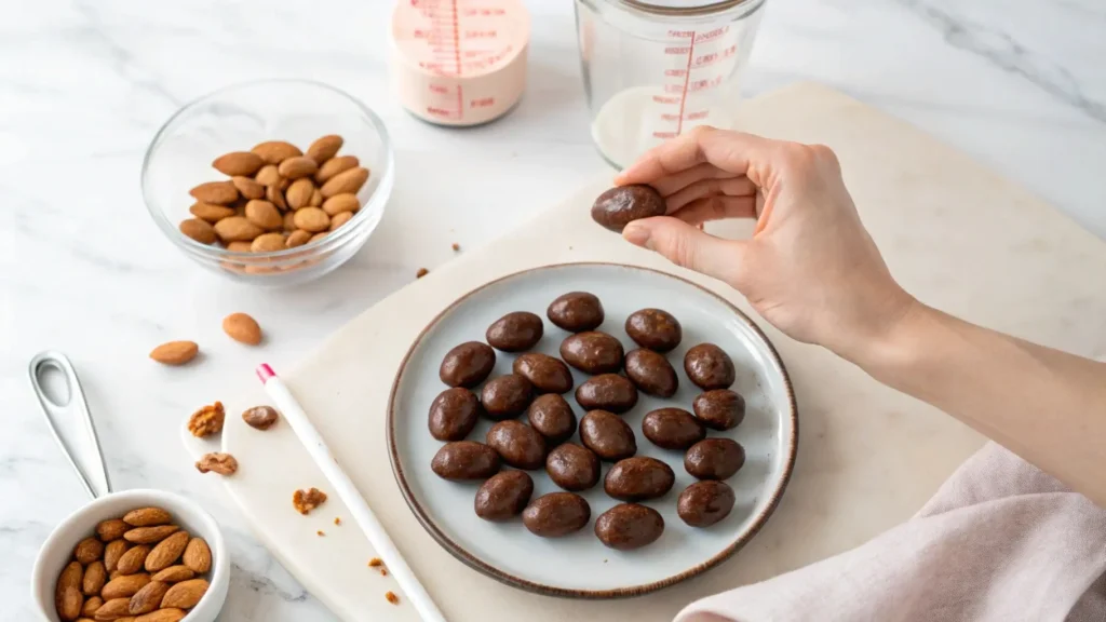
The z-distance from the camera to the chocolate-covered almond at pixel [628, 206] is 29.4in.
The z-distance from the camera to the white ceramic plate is 27.5in.
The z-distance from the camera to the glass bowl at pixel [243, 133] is 34.4in.
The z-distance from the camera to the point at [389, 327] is 31.0in.
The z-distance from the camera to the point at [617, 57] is 33.0in.
